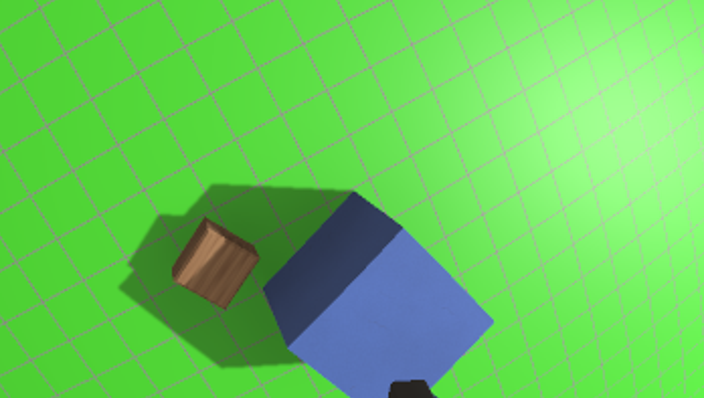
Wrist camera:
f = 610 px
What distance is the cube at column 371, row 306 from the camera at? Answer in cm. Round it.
17 cm
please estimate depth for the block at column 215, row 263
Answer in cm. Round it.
19 cm
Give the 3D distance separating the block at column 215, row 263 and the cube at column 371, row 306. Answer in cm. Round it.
5 cm
